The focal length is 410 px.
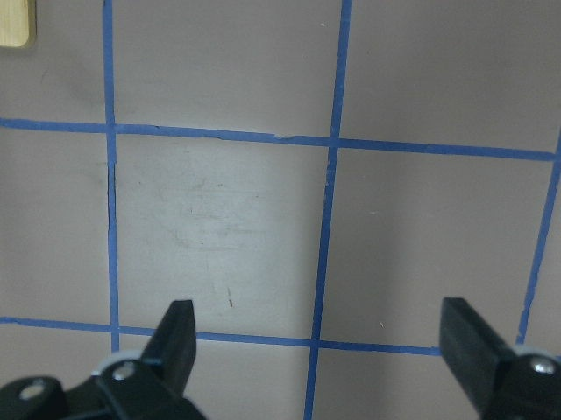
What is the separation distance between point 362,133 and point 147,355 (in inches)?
14.39

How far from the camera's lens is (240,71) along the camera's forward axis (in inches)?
16.70

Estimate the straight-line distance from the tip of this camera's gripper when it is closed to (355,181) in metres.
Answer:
0.301

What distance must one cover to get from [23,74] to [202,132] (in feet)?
0.644

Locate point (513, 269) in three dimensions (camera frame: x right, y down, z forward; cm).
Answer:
(25.5, 7.0, 46.3)

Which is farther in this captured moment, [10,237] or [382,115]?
[10,237]

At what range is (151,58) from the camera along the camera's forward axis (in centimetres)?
42.3

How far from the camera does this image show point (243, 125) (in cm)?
43.6

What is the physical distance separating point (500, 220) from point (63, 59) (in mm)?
498

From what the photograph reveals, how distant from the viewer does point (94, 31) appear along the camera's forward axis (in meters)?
0.419

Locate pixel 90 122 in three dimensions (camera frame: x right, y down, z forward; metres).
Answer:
(-0.211, -0.093, 0.438)

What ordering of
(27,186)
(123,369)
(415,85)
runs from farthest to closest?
1. (27,186)
2. (415,85)
3. (123,369)

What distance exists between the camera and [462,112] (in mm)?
428

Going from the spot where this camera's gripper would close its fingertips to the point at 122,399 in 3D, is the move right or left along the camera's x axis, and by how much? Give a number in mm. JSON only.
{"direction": "left", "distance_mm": 47}

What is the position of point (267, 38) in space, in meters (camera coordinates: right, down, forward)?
(-0.020, -0.174, 0.417)

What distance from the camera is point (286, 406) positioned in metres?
0.506

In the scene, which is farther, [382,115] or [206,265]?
[206,265]

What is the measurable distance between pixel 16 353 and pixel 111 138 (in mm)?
295

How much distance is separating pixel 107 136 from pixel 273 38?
204mm

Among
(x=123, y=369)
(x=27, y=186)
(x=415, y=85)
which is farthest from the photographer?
(x=27, y=186)

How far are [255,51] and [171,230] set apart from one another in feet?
0.704

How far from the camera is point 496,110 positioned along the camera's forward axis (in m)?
0.427

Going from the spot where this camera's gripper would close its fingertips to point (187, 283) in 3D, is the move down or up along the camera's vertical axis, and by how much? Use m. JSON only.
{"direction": "down", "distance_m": 0.049}

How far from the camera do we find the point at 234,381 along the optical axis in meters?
0.499

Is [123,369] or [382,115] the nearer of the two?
[123,369]

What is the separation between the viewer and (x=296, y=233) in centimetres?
45.9

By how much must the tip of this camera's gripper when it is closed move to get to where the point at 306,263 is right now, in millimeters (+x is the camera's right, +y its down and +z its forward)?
(10, 24, 307)
